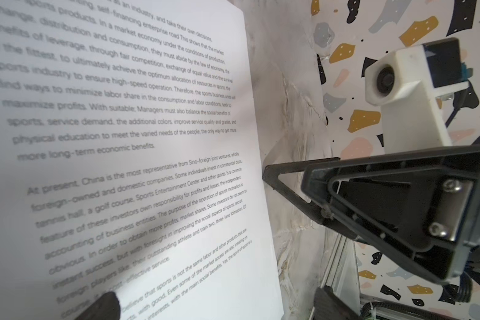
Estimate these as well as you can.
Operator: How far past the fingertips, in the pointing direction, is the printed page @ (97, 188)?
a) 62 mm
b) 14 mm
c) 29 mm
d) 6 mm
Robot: c) 29 mm
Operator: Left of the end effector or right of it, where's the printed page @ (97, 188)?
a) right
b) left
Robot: b) left
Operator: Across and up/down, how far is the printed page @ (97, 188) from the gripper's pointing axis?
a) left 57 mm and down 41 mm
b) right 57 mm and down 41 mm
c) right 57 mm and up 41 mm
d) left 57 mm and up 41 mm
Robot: d) left 57 mm and up 41 mm
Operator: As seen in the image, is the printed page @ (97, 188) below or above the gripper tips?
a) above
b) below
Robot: a) above
